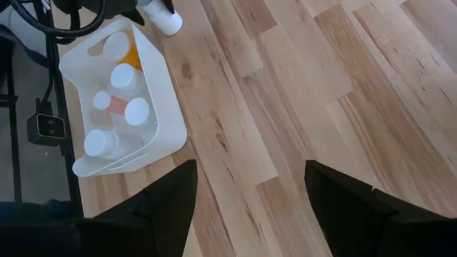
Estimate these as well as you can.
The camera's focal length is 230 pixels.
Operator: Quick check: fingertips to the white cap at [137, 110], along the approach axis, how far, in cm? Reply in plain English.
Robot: For the fingertips to be even with the white cap at [137, 110], the arm must advance 18.0 cm.
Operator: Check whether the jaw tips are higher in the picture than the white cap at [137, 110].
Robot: No.
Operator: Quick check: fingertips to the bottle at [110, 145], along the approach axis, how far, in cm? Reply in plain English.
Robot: For the fingertips to be even with the bottle at [110, 145], the arm must advance 17.6 cm.
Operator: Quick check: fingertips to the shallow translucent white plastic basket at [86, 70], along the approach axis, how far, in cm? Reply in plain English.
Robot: For the fingertips to be even with the shallow translucent white plastic basket at [86, 70], the arm must advance 27.4 cm.
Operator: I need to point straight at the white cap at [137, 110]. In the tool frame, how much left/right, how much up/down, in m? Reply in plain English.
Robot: In gripper coordinates, pointing the fingers straight at the white cap at [137, 110] calls for a shift of 0.128 m to the left and 0.023 m down.
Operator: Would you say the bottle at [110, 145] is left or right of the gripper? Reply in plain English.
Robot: Measured against the claw, the bottle at [110, 145] lies left.
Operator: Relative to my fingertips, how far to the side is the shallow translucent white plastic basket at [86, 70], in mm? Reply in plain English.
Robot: The side offset from the fingertips to the shallow translucent white plastic basket at [86, 70] works out to 239 mm to the left.
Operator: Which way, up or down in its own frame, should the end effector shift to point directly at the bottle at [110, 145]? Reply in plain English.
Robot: In the gripper frame, pointing straight at the bottle at [110, 145] requires the gripper to move down.
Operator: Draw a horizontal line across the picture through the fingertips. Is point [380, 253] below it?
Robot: Yes.
